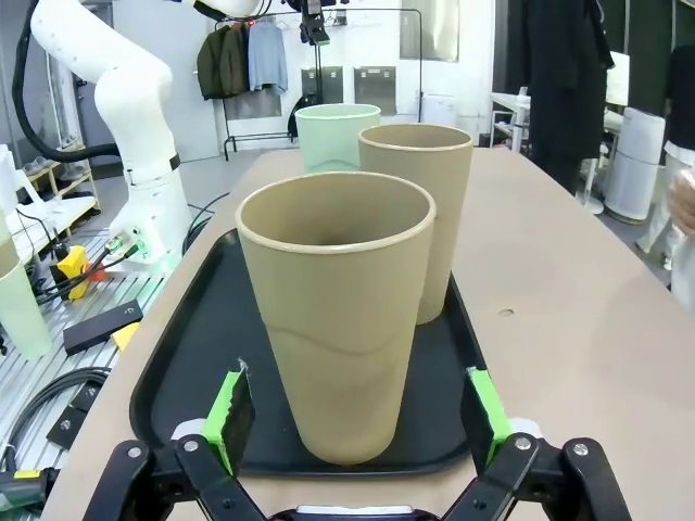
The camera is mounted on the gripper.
Estimate the offset from the camera to the cup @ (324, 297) in cm, expressed along x right, y down, z forward.
(-1.0, 1.0, 14.4)
